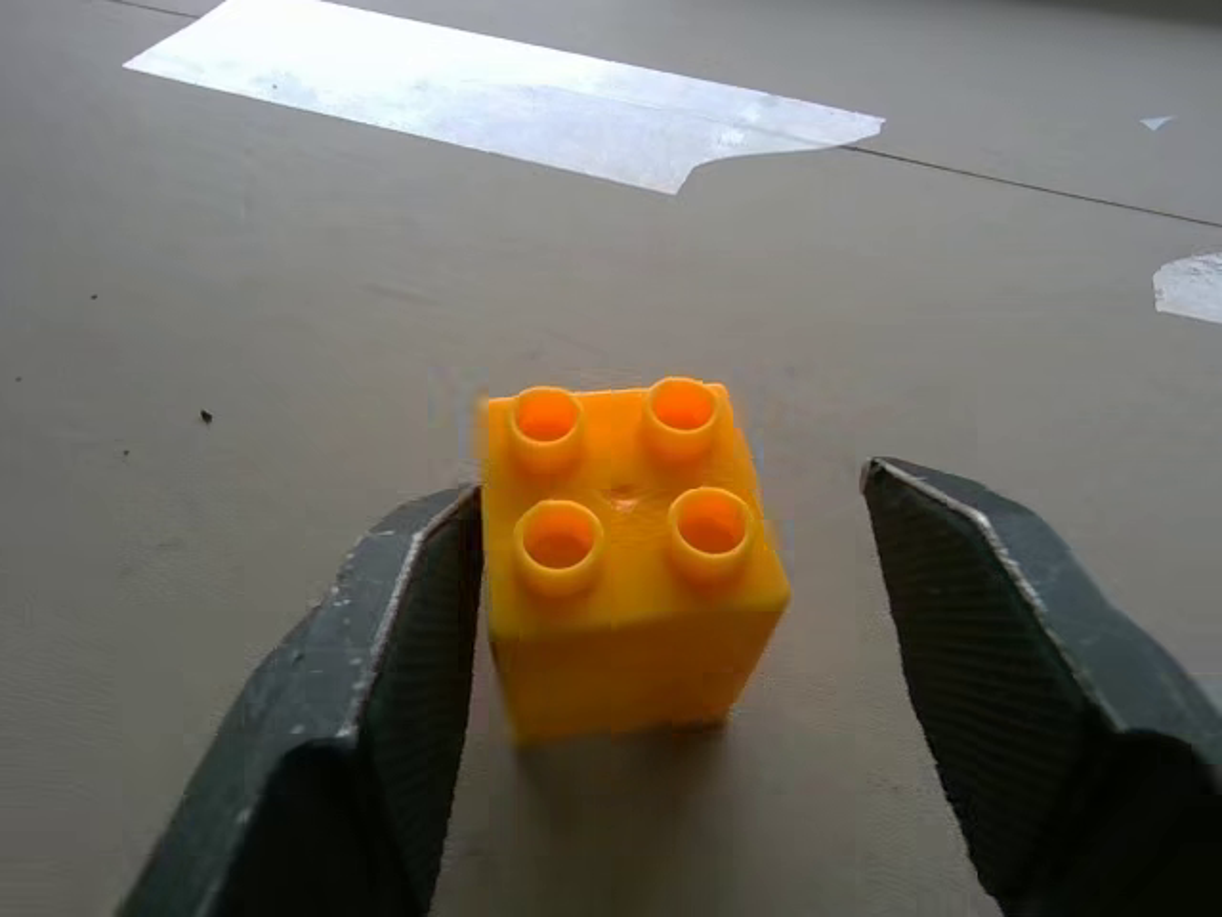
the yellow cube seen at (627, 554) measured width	3.3 centimetres
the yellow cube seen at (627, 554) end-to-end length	4.6 centimetres
